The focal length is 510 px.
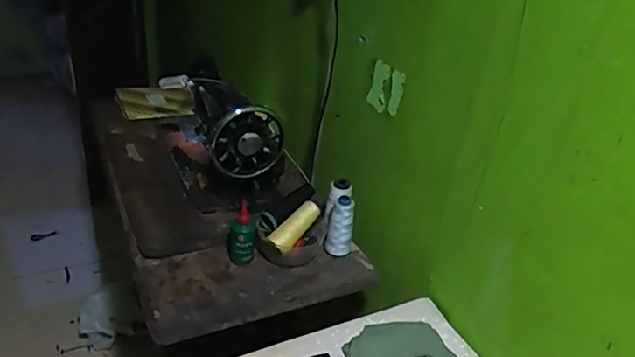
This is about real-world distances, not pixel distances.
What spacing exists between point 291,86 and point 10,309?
118.7 centimetres

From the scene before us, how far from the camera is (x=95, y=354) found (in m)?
1.50

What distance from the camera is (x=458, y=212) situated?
75.2 centimetres

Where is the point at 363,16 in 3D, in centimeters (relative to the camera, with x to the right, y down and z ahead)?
(7.9, -28.1, 88.2)

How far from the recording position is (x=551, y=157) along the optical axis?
23.25 inches

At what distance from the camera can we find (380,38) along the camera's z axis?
86.4cm

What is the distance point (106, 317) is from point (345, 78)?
1038 millimetres

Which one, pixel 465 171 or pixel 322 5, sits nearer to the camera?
pixel 465 171

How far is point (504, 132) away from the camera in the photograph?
648mm

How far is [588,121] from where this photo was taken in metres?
0.54

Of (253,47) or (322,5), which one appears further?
(253,47)

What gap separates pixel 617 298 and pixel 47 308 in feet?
5.40

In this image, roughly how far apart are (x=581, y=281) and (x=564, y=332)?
0.267 ft

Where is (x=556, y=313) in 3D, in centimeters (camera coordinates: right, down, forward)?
(29.8, 16.8, 63.6)

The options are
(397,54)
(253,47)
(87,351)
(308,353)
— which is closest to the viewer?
(308,353)

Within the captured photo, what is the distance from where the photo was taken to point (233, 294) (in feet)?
2.68

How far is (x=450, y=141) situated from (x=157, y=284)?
50.5 cm

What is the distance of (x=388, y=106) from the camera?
84.9cm

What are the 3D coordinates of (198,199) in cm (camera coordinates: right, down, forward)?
(-22.8, 4.1, 97.2)

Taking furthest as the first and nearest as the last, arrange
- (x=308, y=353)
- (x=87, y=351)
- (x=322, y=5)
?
(x=87, y=351), (x=322, y=5), (x=308, y=353)

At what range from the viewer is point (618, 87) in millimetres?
508

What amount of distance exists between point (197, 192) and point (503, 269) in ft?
1.91

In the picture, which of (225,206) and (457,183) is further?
(225,206)
